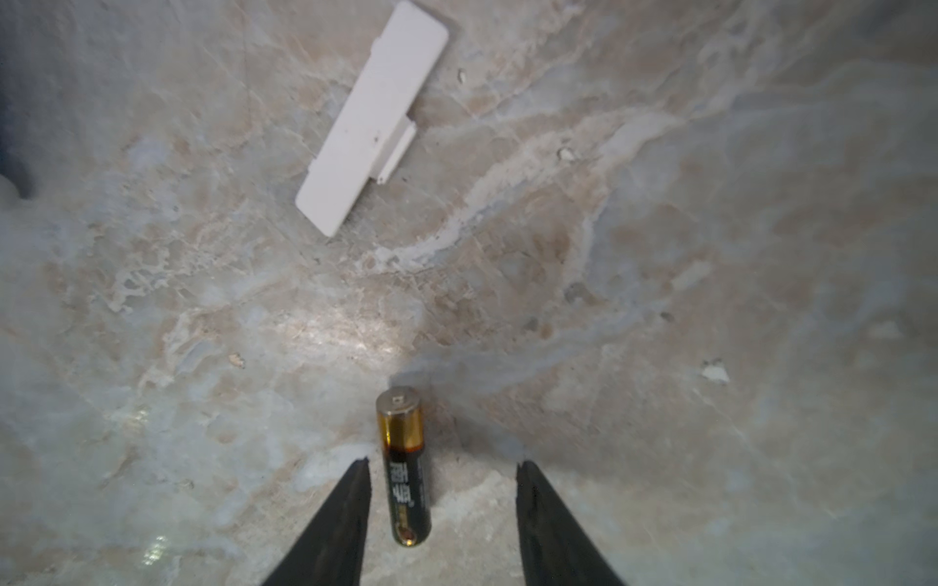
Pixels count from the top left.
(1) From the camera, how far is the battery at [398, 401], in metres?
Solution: approximately 0.103 m
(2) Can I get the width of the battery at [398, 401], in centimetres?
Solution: approximately 1.2 cm
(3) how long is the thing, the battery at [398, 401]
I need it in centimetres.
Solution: approximately 5.1 cm
